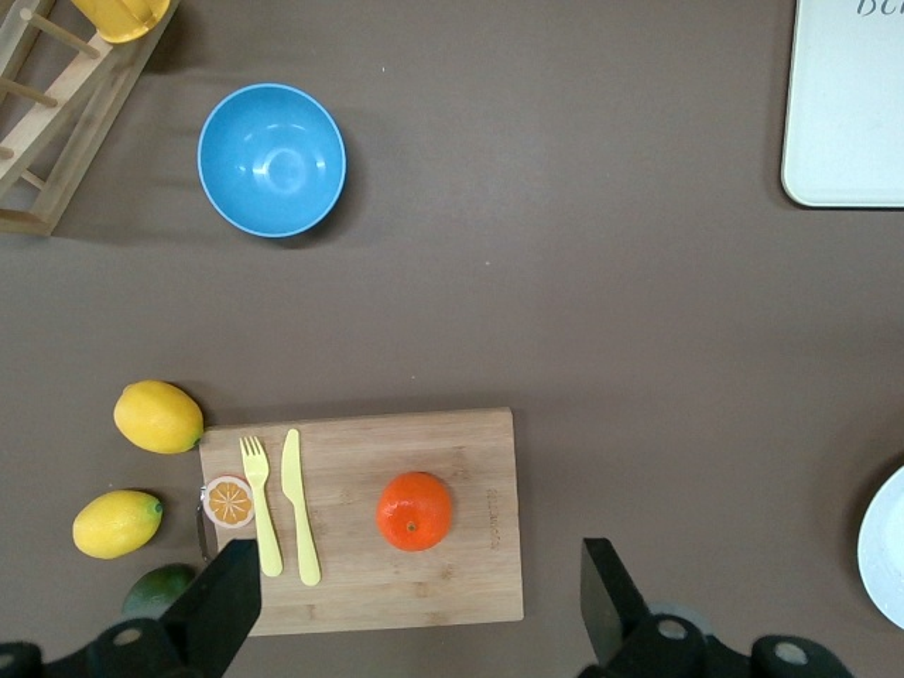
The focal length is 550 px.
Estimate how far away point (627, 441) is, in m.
0.580
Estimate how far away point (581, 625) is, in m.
0.608
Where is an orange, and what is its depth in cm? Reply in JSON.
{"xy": [414, 513], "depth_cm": 51.7}
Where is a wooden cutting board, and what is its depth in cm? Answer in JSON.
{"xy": [423, 447], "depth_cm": 56.9}
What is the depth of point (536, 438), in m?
0.581
